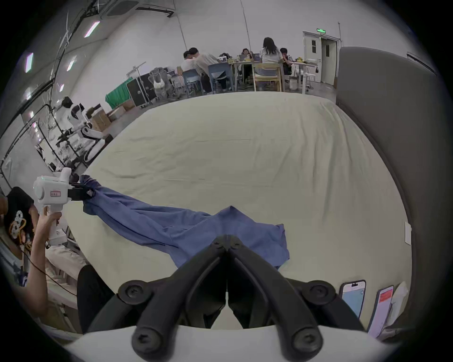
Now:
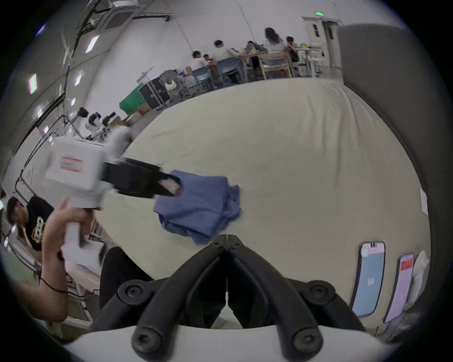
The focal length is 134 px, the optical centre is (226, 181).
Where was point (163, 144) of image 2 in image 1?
[140, 151]
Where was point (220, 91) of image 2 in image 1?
[207, 97]
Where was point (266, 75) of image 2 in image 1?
[255, 84]
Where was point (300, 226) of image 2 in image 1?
[284, 268]
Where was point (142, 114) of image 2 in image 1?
[126, 109]
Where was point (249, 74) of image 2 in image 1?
[239, 82]
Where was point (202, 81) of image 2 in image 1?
[191, 83]
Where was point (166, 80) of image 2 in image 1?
[155, 77]
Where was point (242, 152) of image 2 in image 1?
[224, 175]
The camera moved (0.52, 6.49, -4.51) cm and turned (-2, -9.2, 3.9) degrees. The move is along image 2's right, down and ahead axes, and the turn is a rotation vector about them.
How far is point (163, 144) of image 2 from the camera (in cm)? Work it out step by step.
Same point in image 1: (140, 151)
Lens distortion: too large to triangulate
Depth by eye: about 73.1 cm
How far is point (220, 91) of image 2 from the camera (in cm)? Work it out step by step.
Same point in image 1: (207, 97)
Lens distortion: too large to triangulate
Depth by eye: about 110.3 cm
